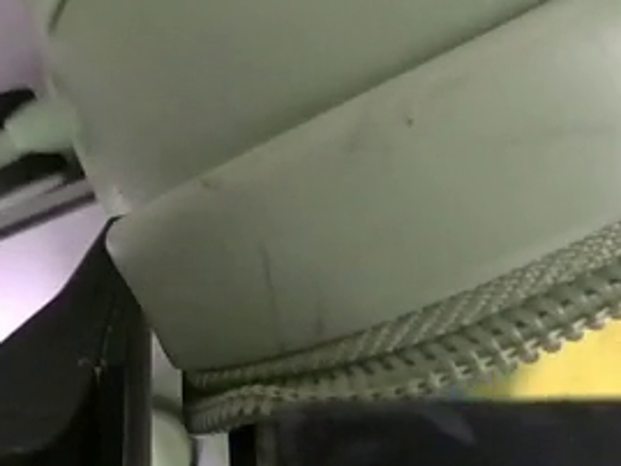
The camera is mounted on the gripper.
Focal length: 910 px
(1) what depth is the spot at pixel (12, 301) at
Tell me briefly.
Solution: In camera coordinates, the spot at pixel (12, 301) has a depth of 0.524 m.
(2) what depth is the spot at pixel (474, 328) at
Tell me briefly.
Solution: In camera coordinates, the spot at pixel (474, 328) has a depth of 0.094 m.
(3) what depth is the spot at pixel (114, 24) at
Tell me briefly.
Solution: In camera coordinates, the spot at pixel (114, 24) has a depth of 0.100 m.
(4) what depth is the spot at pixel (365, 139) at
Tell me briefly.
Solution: In camera coordinates, the spot at pixel (365, 139) has a depth of 0.091 m.
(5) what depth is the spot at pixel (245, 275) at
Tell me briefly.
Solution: In camera coordinates, the spot at pixel (245, 275) has a depth of 0.096 m.
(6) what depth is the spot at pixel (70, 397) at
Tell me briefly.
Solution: In camera coordinates, the spot at pixel (70, 397) has a depth of 0.081 m.
